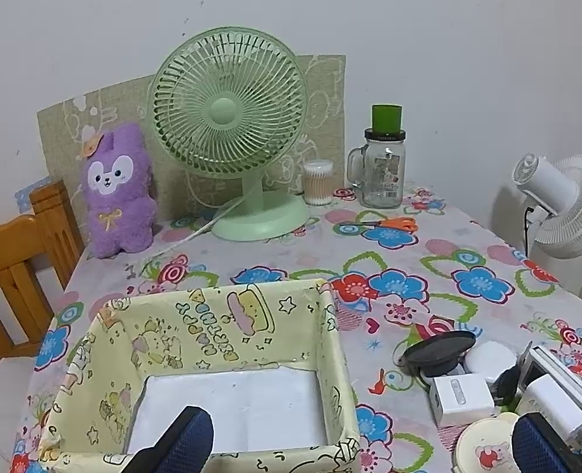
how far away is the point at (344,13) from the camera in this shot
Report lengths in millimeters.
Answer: approximately 601 mm
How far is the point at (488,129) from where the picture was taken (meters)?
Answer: approximately 0.772 m
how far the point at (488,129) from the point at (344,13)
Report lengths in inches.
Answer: approximately 17.7 in
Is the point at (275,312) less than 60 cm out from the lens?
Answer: yep
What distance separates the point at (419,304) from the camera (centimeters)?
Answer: approximately 38.8 cm
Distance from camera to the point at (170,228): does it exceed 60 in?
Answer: nope
